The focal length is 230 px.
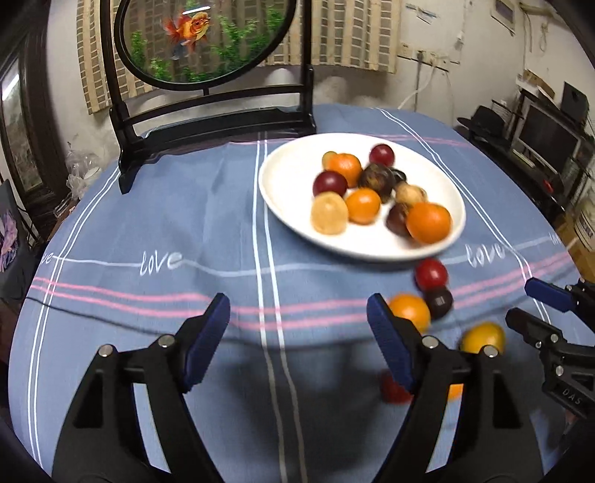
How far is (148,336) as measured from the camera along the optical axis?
5.98 inches

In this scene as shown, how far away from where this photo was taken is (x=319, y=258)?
0.692 ft

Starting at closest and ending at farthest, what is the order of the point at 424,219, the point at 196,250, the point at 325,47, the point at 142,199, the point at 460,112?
1. the point at 424,219
2. the point at 196,250
3. the point at 142,199
4. the point at 325,47
5. the point at 460,112

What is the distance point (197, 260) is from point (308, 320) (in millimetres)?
118

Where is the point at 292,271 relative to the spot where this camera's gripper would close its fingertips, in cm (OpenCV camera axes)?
(-0.4, -0.4, 7.0)

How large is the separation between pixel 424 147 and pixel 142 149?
1.758ft

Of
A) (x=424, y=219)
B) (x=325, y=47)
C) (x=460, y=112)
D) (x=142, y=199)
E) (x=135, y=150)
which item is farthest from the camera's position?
(x=460, y=112)

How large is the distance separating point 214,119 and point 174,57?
14.1cm

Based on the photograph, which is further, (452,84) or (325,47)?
(452,84)

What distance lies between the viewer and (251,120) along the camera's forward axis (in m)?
0.357

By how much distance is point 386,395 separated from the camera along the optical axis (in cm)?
11.8

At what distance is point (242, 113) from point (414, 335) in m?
0.394

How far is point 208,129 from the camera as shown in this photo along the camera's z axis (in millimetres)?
350

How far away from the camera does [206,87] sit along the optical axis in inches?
11.55

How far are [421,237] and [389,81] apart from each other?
40.98 inches

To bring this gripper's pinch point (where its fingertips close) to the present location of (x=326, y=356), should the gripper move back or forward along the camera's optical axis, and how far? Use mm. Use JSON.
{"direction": "forward", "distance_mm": 20}

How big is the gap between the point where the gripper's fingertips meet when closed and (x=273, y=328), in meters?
0.054

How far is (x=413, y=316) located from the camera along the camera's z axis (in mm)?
139

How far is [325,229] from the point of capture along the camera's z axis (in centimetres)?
21.5

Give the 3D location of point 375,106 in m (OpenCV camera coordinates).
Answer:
(0.382, -0.633, 0.941)

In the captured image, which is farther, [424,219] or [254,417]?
[424,219]

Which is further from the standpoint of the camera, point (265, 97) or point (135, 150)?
point (265, 97)

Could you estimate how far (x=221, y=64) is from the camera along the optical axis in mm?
272

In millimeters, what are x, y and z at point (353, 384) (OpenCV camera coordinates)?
(40, 106, 135)

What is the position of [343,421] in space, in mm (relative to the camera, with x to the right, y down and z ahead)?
(31, 127, 115)

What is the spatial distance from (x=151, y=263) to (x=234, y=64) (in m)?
0.314

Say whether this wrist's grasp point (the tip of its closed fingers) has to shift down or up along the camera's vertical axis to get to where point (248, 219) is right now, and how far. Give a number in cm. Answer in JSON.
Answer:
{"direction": "up", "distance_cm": 5.3}
